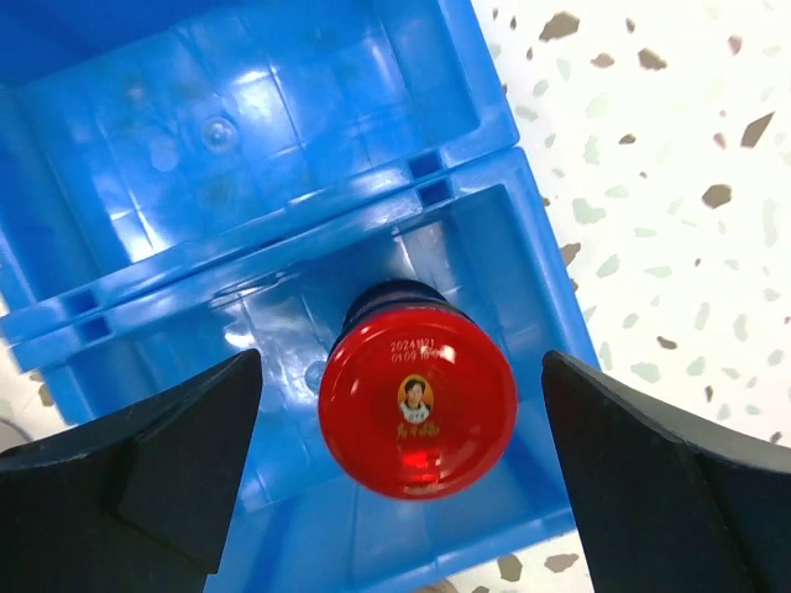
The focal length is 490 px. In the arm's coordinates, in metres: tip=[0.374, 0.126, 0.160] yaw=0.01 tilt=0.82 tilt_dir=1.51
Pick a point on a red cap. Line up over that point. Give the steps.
Red cap: at (419, 372)
Going straight down, the gripper lands at: (399, 359)
Offset right in the image ≈ 0.007 m
Offset up in the image ≈ -0.004 m
Image right, in the arm's axes = (cos(yaw), sin(yaw)) = (cos(0.01), sin(0.01)) = (1.000, 0.010)
Image up, in the arm's axes = (-sin(yaw), cos(yaw)) = (-0.010, 1.000)
Move = offset right · image right + offset up · image up = 0.007 · (1.000, 0.010) + (-0.004) · (-0.010, 1.000) = (0.007, -0.004) m
Target = tip + move = (0.374, 0.126) + (0.007, -0.004) = (0.381, 0.122) m
Length of the move = √(0.007² + (-0.004)²) = 0.008 m
Lined up to begin with (within 0.02 m)? 0.008 < 0.02, so yes
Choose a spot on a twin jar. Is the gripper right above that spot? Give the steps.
Twin jar: at (419, 400)
Going straight down, the gripper lands at: (399, 359)
Offset right in the image ≈ 0.007 m
Offset up in the image ≈ -0.013 m
Image right, in the arm's axes = (cos(yaw), sin(yaw)) = (cos(0.01), sin(0.01)) = (1.000, 0.010)
Image up, in the arm's axes = (-sin(yaw), cos(yaw)) = (-0.010, 1.000)
Move = offset right · image right + offset up · image up = 0.007 · (1.000, 0.010) + (-0.013) · (-0.010, 1.000) = (0.007, -0.013) m
Target = tip + move = (0.374, 0.126) + (0.007, -0.013) = (0.381, 0.113) m
Length of the move = √(0.007² + (-0.013)²) = 0.015 m
Lined up (within 0.02 m)? 0.015 < 0.02, so yes
